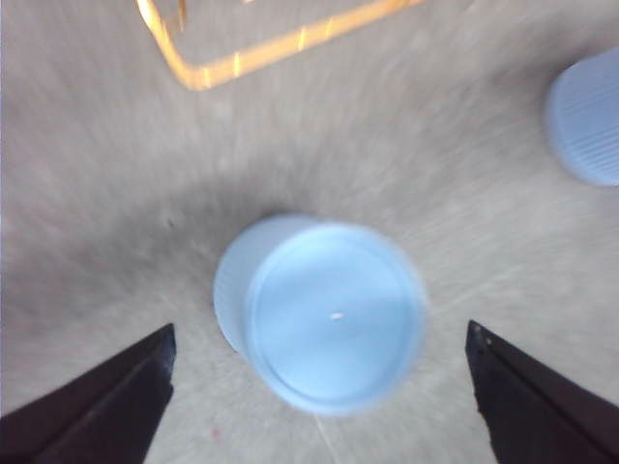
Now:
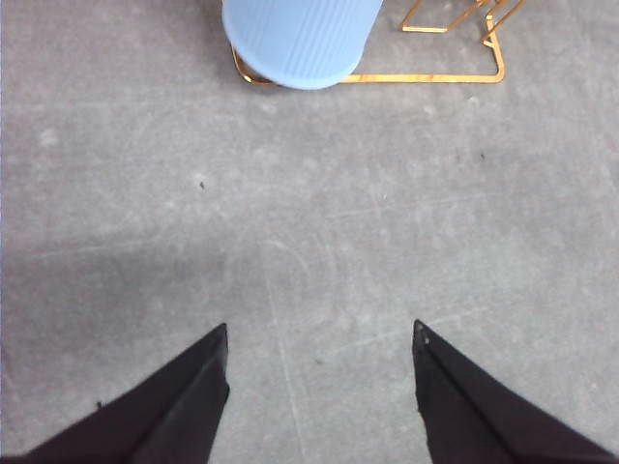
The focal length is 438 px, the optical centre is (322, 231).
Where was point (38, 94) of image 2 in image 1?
out of view
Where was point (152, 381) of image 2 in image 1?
on the gripper
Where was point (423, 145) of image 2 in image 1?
[420, 87]
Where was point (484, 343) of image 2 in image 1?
[524, 306]
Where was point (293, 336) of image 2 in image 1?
hidden
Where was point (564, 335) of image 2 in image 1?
out of view
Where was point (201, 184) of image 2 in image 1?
[168, 221]
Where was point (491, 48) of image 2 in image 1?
out of view
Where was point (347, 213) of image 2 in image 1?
[340, 203]
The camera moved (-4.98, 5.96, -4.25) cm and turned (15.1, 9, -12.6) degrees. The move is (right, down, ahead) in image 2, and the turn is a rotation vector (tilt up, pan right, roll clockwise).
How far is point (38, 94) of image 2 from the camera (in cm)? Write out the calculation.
Same point in image 1: out of view, so can't triangulate
Depth ≈ 23.6 cm
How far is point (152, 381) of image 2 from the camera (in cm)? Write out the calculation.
Same point in image 1: it moves with the camera, so can't triangulate
Depth ≈ 9.3 cm
